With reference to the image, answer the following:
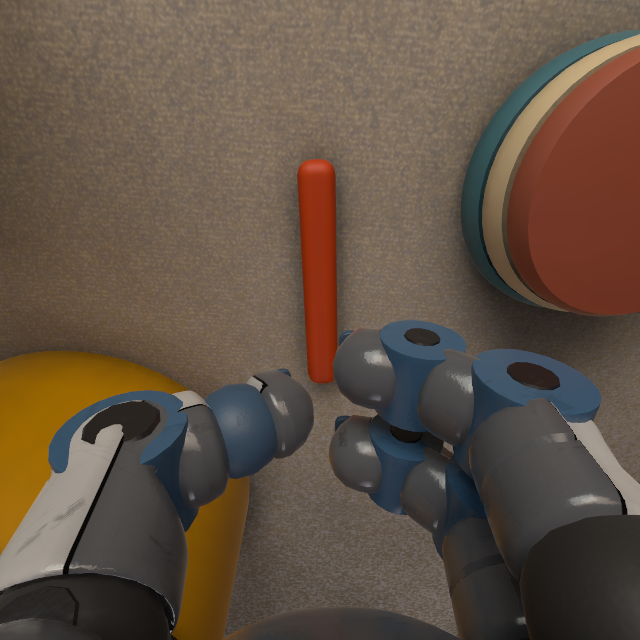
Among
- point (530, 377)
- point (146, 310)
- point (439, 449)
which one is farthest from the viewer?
point (146, 310)

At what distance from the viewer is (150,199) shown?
21.2cm

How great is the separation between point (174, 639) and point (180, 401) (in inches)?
6.05

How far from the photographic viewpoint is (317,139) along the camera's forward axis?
0.199 metres

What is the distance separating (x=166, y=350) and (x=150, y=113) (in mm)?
152

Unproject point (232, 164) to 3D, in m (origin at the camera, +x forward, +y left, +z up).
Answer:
(0.204, 0.051, 0.091)

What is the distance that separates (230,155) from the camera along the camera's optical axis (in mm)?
202

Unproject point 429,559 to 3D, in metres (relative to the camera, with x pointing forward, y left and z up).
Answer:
(0.369, -0.116, -0.255)

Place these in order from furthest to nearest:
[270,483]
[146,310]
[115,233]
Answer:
[270,483] → [146,310] → [115,233]

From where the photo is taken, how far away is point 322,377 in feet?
0.811

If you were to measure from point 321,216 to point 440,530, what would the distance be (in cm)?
16.2

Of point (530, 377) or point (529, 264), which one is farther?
point (529, 264)

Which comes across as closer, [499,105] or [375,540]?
[499,105]

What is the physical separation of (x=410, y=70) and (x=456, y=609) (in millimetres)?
226

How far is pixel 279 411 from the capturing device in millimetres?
88

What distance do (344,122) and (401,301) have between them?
4.62 inches

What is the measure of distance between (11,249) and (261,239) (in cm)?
16.1

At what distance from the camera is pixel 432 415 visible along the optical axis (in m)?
0.077

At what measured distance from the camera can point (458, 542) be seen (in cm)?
7.6

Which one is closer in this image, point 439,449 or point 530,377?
point 530,377

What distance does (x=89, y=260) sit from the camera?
0.227 metres

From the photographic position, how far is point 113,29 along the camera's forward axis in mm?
177

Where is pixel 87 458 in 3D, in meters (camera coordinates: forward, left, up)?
(0.065, 0.043, -0.026)
